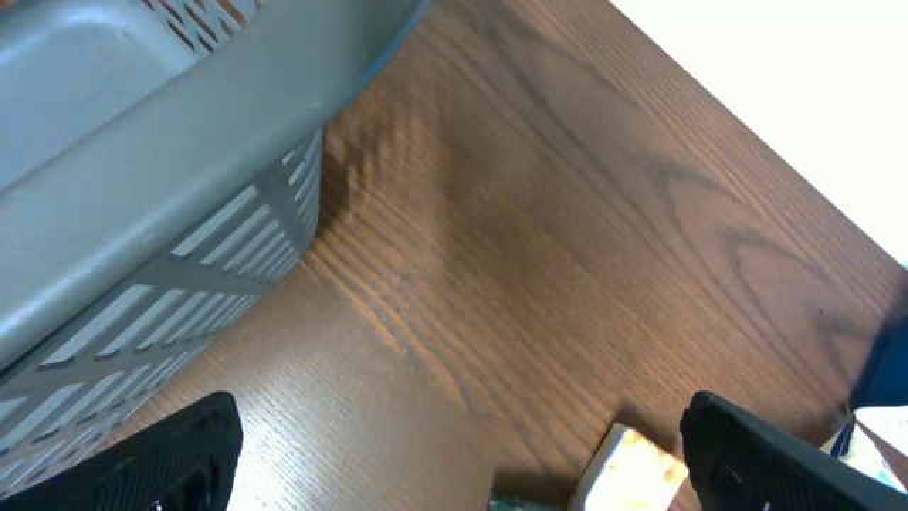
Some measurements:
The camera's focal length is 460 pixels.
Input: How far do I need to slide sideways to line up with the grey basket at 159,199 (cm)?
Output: 5.0 left
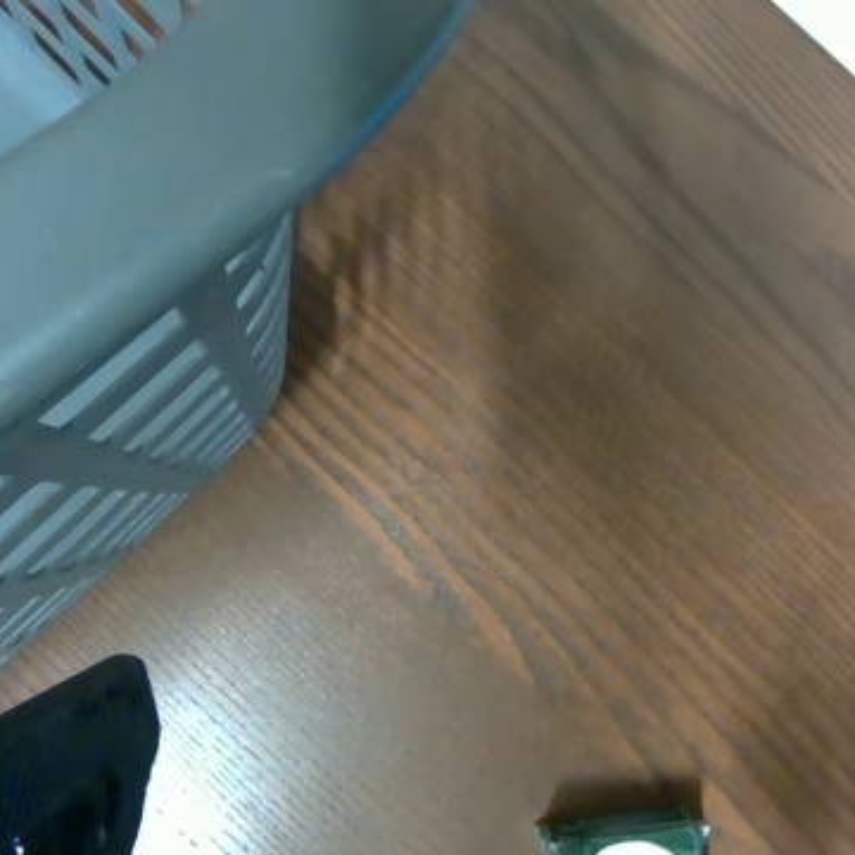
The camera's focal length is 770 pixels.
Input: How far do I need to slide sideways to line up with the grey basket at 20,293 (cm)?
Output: 5.1 left
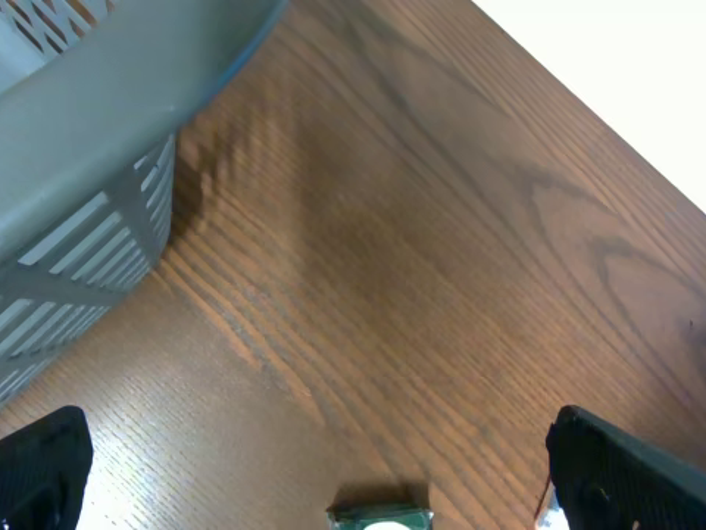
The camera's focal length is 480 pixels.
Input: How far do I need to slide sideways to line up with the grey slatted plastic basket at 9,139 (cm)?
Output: 5.1 left
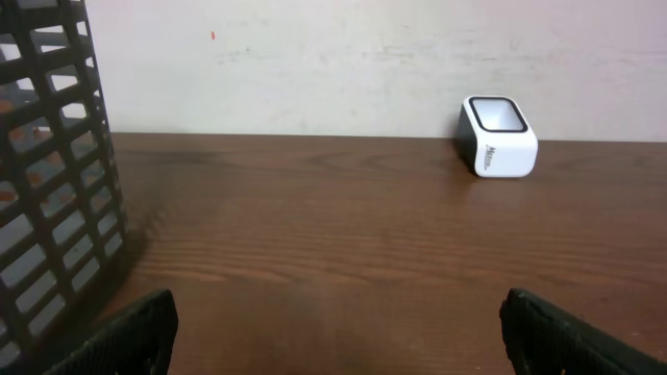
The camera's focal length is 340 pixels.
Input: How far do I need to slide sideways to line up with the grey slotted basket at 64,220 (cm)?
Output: 19.0 left
